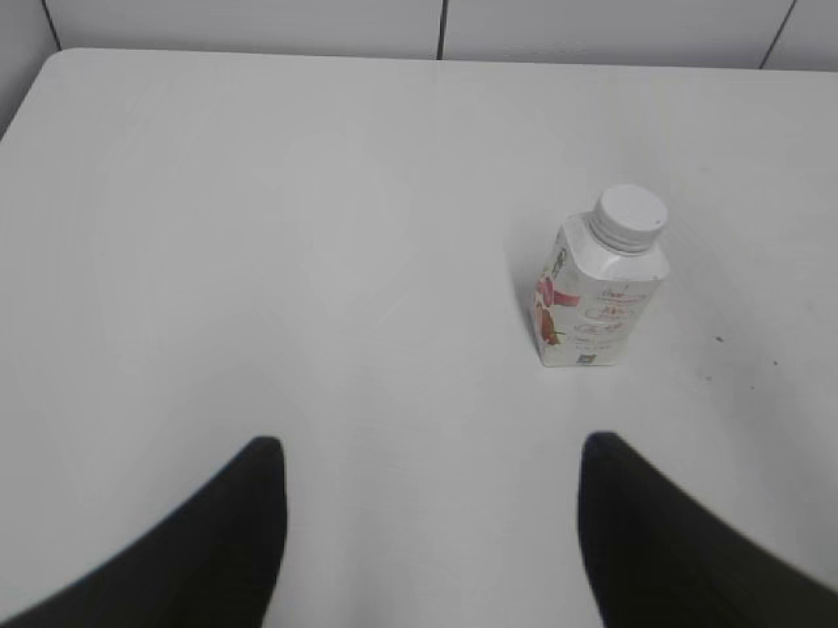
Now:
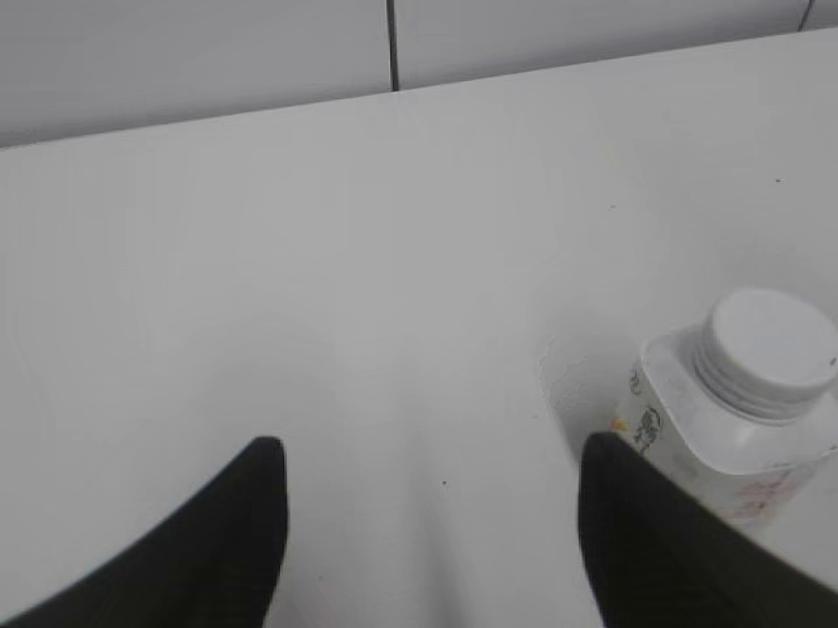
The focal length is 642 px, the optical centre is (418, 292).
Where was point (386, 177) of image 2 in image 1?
[422, 116]
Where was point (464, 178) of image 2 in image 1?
[476, 127]
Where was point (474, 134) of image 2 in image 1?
[491, 99]
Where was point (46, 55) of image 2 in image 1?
out of view
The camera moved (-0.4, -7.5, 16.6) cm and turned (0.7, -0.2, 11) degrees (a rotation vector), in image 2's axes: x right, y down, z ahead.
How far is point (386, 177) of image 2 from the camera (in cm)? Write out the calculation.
In image 1: (422, 116)
Lens distortion: small
Corrected for the turn = (422, 116) rotated by (-0.7, 0.2, -11) degrees = (391, 127)
Parallax in y = 127 − 177 = -50 px
Pixels from centre = 127 − 292 = -165 px
Depth = (focal length × move down − pixels from centre × move ahead) ÷ parallax = (642 × (-7.5) − (-165) × 16.6) ÷ (-50) = (-4815 − (-2739)) ÷ (-50) = -2076 ÷ (-50) = 41.5 cm
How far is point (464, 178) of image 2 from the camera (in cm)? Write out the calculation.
In image 1: (476, 127)
Lens distortion: small
Corrected for the turn = (476, 127) rotated by (-0.7, 0.2, -11) degrees = (446, 127)
Parallax in y = 127 − 178 = -51 px
Pixels from centre = 127 − 292 = -165 px
Depth = (focal length × move down − pixels from centre × move ahead) ÷ parallax = (642 × (-7.5) − (-165) × 16.6) ÷ (-51) = (-4815 − (-2739)) ÷ (-51) = -2076 ÷ (-51) = 40.7 cm
